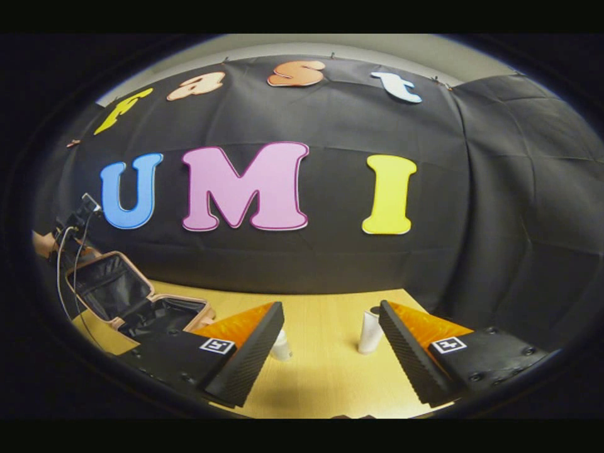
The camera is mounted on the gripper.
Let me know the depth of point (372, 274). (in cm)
About 59.8 cm
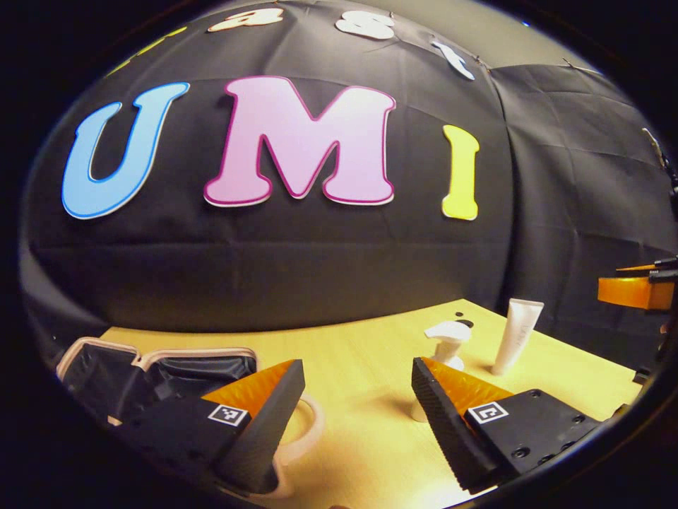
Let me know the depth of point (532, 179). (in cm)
About 60.4 cm
